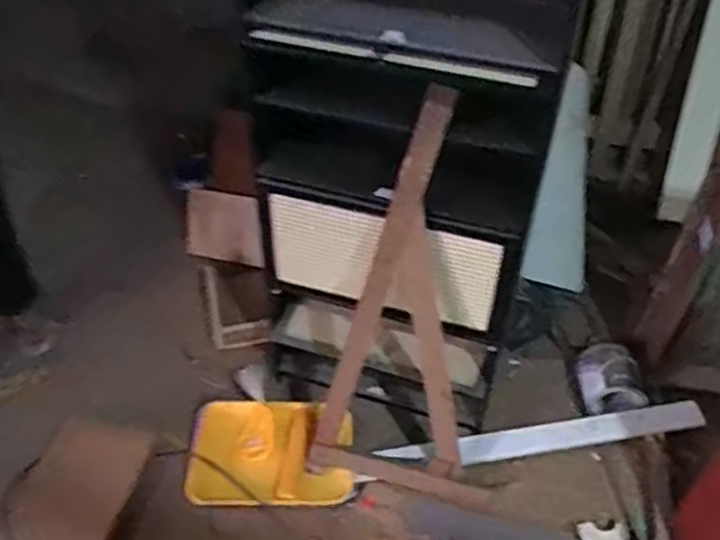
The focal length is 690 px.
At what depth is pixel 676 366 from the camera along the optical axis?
6.356 feet

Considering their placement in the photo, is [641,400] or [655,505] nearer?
[655,505]

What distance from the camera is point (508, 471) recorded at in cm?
174.8

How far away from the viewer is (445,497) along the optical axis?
171.8 centimetres

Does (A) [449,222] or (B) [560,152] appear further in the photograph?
(B) [560,152]

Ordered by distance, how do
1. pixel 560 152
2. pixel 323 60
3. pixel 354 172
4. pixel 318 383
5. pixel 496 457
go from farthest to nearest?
pixel 560 152 > pixel 318 383 > pixel 496 457 > pixel 354 172 > pixel 323 60

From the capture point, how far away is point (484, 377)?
66.68 inches

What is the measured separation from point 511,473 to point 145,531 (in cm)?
91.5

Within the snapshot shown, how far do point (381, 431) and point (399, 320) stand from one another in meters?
0.600

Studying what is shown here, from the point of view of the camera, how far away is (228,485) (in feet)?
5.568

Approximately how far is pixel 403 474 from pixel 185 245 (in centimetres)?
110.8

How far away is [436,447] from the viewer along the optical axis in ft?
5.692

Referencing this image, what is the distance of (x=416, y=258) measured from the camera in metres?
1.483

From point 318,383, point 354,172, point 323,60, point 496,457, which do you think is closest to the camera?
point 323,60

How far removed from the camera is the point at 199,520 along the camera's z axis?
5.415 ft

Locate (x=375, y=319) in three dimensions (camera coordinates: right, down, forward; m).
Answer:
(0.036, 0.113, 1.562)

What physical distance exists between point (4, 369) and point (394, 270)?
1.296 meters

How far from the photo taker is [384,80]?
1404 mm

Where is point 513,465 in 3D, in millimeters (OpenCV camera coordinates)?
(397, 504, 1753)

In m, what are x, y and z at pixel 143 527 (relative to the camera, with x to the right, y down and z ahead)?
(-0.521, 0.621, 1.640)

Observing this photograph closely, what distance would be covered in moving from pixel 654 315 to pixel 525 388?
0.457 m

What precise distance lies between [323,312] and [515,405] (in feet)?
2.309

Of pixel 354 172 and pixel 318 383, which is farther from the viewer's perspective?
pixel 318 383
